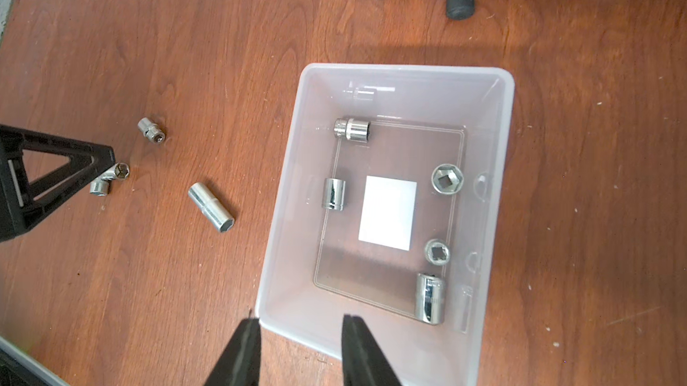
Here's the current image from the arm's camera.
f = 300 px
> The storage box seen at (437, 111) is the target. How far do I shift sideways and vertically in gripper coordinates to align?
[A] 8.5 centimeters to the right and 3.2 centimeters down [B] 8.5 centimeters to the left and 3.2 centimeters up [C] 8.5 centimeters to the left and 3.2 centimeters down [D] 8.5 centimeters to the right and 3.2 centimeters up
D
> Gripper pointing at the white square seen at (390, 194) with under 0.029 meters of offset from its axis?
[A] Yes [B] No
B
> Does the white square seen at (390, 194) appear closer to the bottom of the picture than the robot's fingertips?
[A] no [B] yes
A
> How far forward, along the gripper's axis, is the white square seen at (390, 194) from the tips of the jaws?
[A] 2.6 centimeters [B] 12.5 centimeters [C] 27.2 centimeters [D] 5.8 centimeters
B
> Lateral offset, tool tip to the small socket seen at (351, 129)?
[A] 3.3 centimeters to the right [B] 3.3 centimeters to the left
A
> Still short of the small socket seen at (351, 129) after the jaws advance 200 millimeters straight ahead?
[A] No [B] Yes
A
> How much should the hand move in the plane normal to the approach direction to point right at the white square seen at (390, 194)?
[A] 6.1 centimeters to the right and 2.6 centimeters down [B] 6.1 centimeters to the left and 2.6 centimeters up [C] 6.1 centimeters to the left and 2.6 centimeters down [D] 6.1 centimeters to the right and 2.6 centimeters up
A
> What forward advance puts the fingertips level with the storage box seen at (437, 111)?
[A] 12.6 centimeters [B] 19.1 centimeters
A
